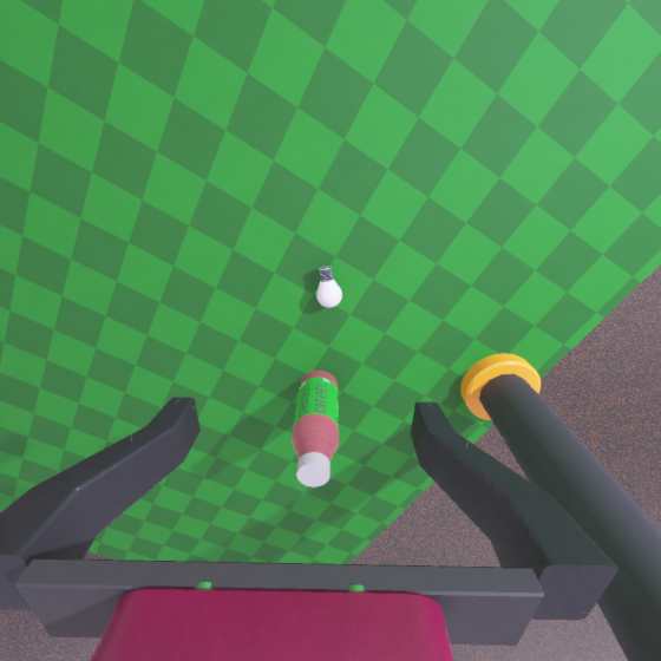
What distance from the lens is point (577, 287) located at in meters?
0.362

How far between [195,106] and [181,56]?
0.036m

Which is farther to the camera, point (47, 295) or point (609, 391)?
point (609, 391)

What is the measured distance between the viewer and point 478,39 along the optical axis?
0.883 ft

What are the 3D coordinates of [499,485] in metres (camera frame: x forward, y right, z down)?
(0.099, 0.051, 0.047)

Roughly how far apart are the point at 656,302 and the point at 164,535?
6.088ft

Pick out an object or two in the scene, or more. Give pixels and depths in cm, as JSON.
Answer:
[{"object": "bulb", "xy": [328, 288], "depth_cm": 33.9}, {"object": "bottle", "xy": [315, 427], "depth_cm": 32.0}]

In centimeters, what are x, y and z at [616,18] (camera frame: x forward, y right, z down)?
(26.3, 23.0, -25.1)

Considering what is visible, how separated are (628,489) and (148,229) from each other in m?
2.569

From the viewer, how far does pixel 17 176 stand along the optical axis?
0.314 metres

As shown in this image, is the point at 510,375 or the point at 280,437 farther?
the point at 280,437

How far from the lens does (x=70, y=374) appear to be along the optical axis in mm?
413

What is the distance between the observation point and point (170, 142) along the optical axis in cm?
30.2

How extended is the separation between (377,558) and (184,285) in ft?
7.762

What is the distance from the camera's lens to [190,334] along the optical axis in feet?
1.274

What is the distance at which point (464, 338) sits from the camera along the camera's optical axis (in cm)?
39.0

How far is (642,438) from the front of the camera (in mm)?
1658

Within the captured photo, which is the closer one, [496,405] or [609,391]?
[496,405]
